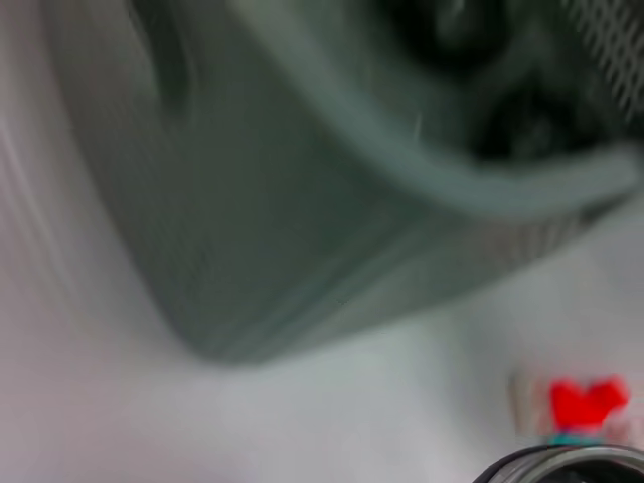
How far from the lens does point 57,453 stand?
0.254 meters

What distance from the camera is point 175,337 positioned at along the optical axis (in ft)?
0.950

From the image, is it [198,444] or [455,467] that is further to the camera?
[455,467]

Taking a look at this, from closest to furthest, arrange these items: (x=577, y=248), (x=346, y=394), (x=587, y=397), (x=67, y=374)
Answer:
(x=67, y=374) → (x=346, y=394) → (x=587, y=397) → (x=577, y=248)

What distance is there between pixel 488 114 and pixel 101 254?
27.3cm

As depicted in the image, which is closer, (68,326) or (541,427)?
(68,326)

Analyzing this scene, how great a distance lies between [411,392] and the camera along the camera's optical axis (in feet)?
1.075

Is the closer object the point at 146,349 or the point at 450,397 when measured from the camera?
the point at 146,349

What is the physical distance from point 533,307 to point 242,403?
0.199m

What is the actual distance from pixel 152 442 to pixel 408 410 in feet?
0.431

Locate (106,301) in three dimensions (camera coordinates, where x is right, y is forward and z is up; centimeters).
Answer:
(-9.6, 28.4, -2.6)

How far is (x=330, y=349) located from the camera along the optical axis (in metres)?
0.318

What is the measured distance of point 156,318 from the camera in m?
0.290

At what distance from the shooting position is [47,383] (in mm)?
262

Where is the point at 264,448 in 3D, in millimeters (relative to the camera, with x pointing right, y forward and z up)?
(-24, 287, -95)

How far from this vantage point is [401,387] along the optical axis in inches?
12.86

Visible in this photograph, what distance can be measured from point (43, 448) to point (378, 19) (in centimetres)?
33.7

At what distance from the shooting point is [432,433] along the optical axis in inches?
12.73

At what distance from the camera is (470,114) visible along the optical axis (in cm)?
43.0

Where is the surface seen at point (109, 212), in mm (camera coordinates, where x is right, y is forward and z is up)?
(-99, 297, 16)

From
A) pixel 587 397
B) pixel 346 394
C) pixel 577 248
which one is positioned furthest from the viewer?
pixel 577 248

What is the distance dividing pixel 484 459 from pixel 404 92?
237 millimetres

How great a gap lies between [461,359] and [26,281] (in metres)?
0.229
